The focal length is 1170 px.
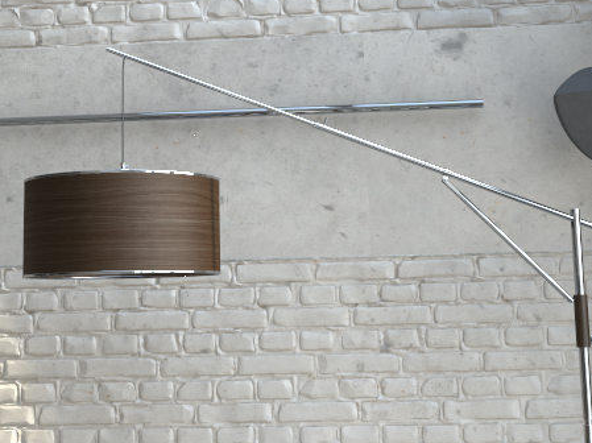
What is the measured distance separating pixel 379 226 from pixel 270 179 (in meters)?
0.41

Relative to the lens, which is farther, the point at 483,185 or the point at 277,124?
the point at 277,124

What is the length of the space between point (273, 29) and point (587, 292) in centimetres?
139

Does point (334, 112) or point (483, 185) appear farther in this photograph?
point (334, 112)

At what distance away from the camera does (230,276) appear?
404cm

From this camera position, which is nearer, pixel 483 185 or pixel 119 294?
pixel 483 185

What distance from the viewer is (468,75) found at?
4.01 metres

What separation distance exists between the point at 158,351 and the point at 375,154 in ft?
3.28

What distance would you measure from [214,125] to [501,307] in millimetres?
1161

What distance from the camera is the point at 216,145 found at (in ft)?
13.4

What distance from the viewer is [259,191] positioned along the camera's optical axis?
4.05m

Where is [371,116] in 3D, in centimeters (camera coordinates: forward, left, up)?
(403, -26, 36)

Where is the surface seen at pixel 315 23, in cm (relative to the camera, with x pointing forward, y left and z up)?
(407, -7, 70)

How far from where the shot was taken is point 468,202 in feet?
11.6

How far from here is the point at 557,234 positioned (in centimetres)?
394

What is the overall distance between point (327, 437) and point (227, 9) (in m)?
1.51

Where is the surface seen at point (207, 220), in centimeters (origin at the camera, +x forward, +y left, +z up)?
(324, 24, 0)

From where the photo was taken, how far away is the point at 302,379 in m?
4.00

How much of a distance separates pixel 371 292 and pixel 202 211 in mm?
964

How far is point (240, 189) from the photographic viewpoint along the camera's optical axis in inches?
160

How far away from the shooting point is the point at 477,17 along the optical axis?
401cm
